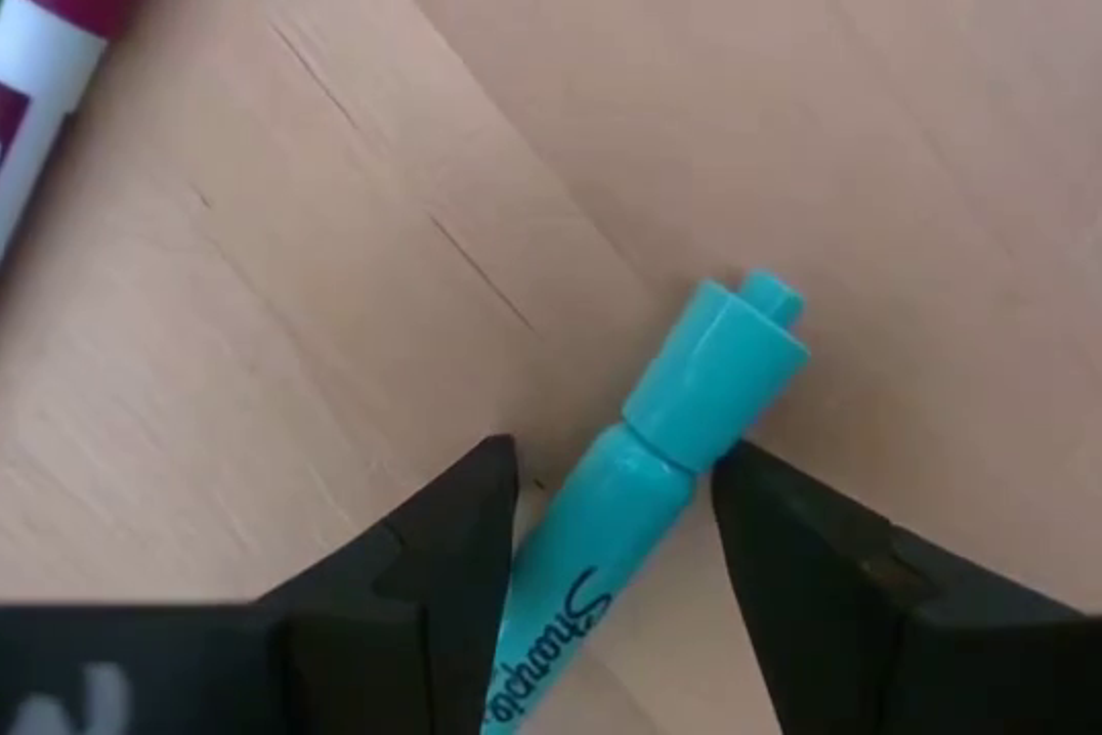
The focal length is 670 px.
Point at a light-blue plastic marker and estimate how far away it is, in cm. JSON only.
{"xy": [732, 357], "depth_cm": 8.0}
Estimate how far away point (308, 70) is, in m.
0.080
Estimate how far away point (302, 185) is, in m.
0.082
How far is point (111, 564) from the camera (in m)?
0.091
